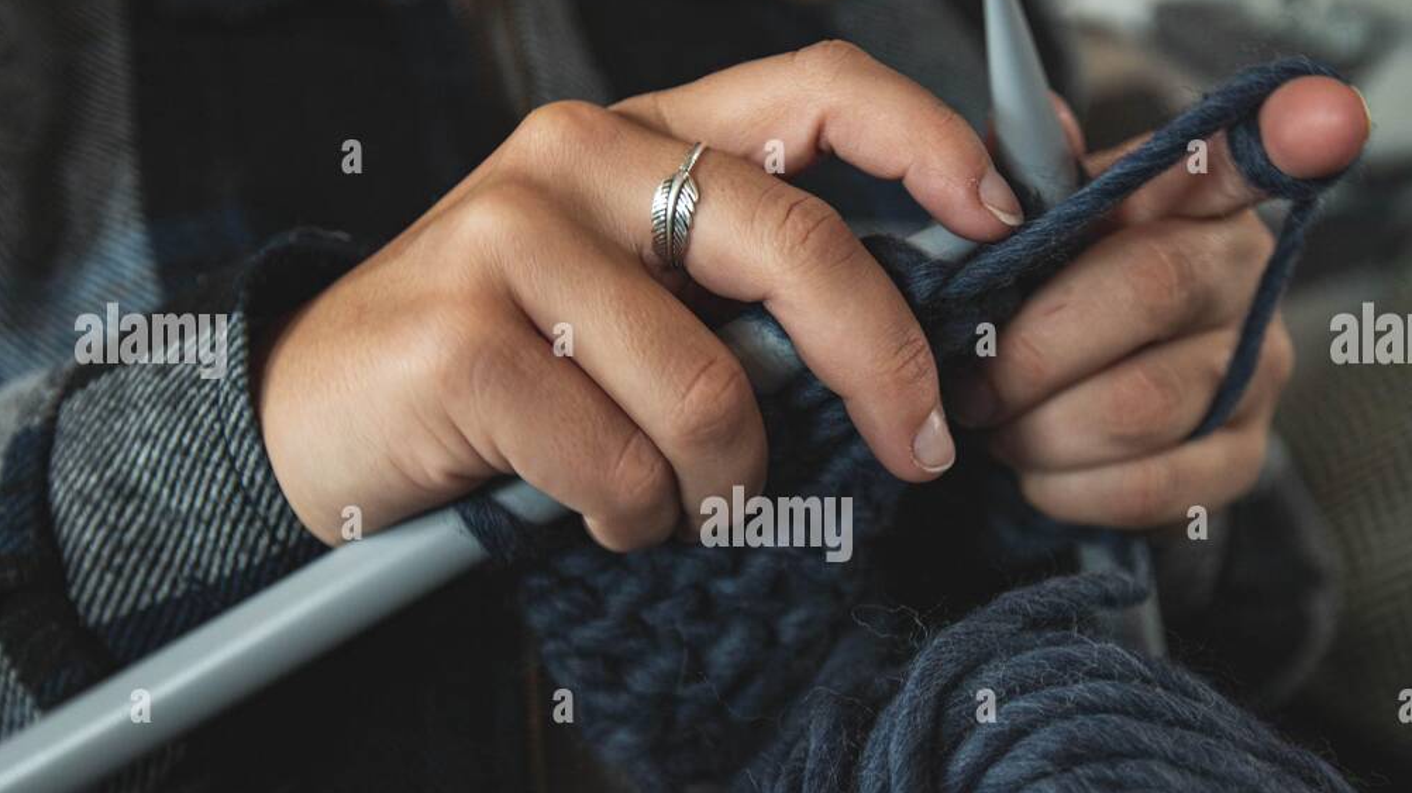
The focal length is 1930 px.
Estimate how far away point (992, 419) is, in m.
0.389
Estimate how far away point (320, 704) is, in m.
0.414
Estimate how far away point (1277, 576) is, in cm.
48.7
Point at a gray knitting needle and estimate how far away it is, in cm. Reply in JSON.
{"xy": [1040, 190], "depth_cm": 35.5}
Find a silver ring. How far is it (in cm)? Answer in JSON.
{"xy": [674, 213], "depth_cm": 34.8}
